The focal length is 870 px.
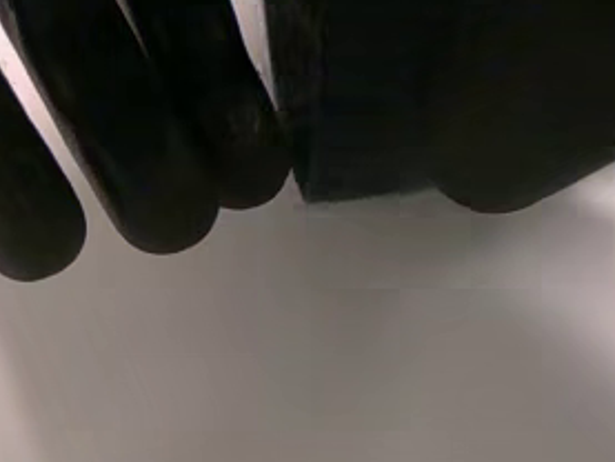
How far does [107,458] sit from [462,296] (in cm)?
5.8

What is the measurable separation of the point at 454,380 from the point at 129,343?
5.4 centimetres

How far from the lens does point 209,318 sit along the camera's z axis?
13.9 cm

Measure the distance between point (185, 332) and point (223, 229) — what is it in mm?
21

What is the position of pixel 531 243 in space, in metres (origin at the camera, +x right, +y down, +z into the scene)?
(0.032, 0.002, 0.128)

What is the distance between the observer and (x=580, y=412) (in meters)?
0.11

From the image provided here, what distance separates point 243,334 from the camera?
0.14 metres

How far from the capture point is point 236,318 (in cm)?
13.7

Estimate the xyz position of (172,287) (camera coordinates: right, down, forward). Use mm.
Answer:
(-23, 10, 146)

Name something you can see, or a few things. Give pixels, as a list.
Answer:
- shorts [382, 54]

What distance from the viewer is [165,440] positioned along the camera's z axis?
127mm

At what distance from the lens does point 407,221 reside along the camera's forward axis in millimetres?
138

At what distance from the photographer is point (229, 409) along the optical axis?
12.7 centimetres

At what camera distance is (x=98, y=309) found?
148 millimetres

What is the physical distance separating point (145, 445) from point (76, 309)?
3.3 centimetres
